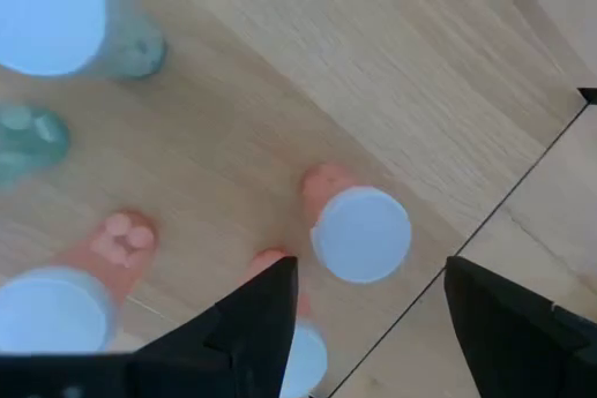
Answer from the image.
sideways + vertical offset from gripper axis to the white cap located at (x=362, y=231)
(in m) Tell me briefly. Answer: The offset is 0.005 metres to the left and 0.014 metres up.
